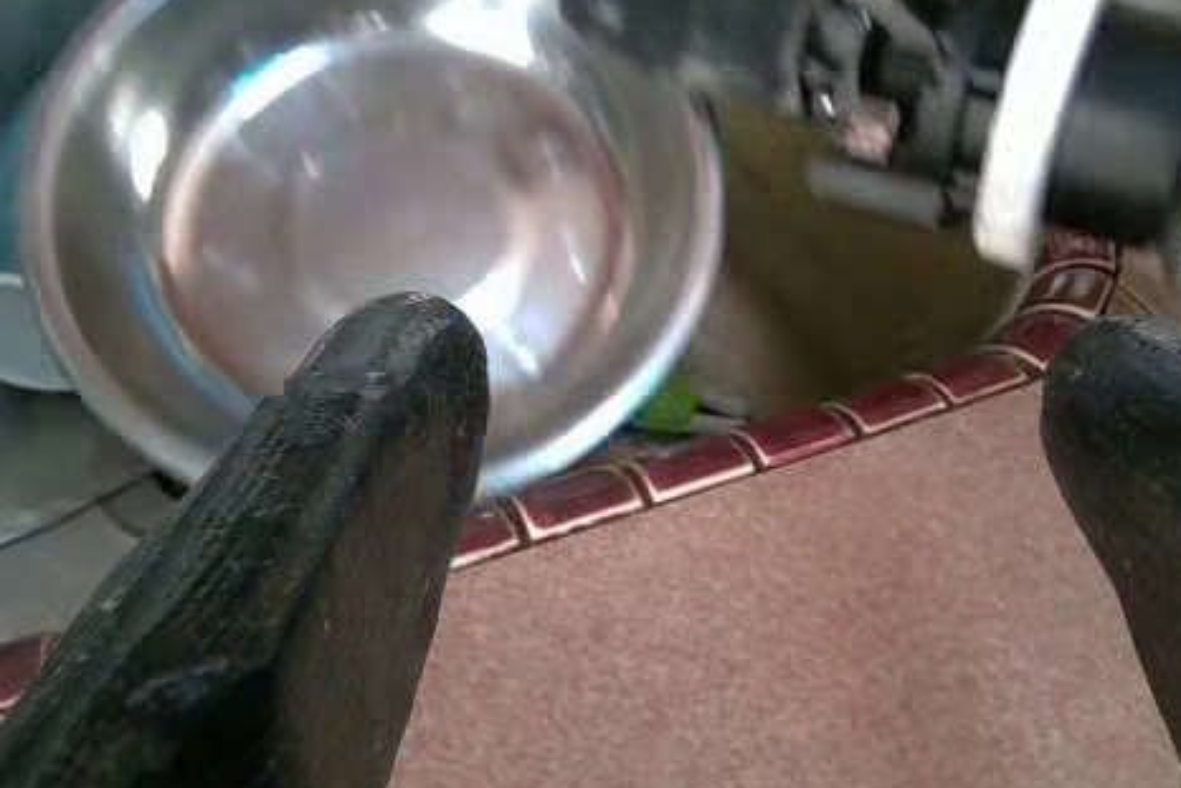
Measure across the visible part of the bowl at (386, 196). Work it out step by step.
Actual size ≈ 15.1 cm
Endpoints: (24, 178), (720, 213)
Size in pixels = √((720 - 24)² + (213 - 178)²) = 697 px
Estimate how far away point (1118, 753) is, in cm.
13.2
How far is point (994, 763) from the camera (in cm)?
12.9
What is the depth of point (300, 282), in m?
0.250
